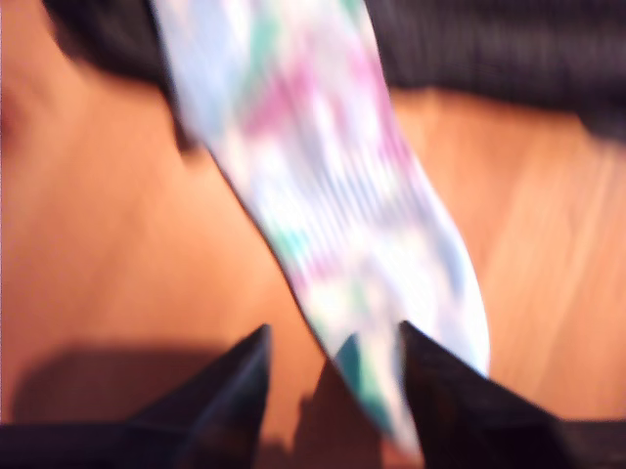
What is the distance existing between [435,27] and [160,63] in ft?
0.364

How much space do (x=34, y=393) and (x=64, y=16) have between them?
147 millimetres

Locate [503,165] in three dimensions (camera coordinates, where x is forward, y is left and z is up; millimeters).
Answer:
(201, -81, 35)

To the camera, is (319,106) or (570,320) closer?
(319,106)

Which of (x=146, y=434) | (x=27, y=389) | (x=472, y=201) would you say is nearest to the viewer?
(x=146, y=434)

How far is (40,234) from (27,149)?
1.31 inches

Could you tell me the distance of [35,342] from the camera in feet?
0.555

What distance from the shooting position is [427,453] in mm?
108

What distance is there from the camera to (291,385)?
182 millimetres

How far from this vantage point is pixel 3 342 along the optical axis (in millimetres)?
167

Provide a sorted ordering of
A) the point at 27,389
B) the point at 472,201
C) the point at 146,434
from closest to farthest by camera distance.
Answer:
the point at 146,434
the point at 27,389
the point at 472,201

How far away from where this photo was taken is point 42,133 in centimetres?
17.3

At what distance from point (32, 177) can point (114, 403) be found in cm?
9.3

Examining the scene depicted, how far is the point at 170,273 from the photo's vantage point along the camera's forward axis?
177mm

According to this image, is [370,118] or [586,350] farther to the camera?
[586,350]

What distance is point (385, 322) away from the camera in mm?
184

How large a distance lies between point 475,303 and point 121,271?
0.146 m

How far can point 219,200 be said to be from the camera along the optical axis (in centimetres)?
18.2

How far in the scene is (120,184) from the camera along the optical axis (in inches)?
6.94

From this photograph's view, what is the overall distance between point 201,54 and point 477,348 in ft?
0.516

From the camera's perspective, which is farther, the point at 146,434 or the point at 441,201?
the point at 441,201

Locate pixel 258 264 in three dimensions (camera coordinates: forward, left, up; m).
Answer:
(0.183, 0.027, -0.009)

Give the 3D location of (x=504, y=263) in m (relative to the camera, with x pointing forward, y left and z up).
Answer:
(0.199, -0.081, -0.009)
